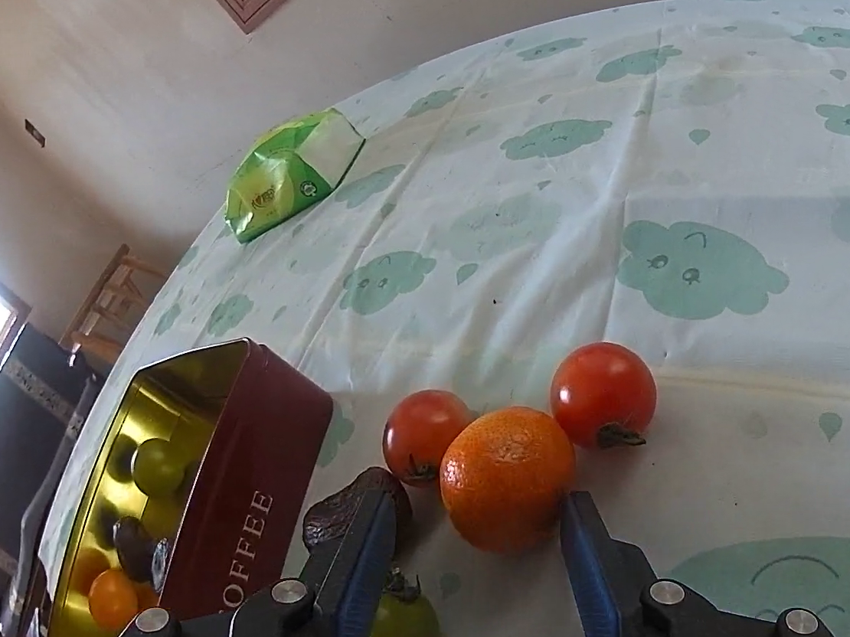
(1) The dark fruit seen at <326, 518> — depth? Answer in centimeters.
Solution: ~14 cm
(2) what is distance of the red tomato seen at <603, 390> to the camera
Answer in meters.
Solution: ~0.12 m
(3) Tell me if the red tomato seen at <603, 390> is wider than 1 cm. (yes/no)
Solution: yes
